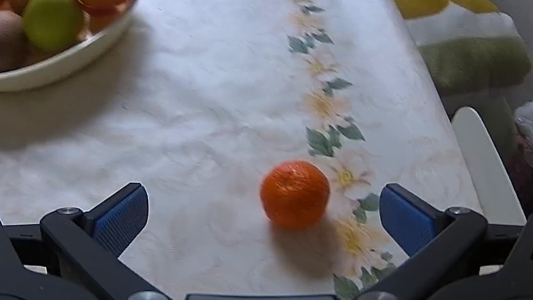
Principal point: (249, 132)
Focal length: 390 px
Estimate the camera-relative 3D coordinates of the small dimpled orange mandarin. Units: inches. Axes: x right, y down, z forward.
(0.7, 2.0, 7.3)
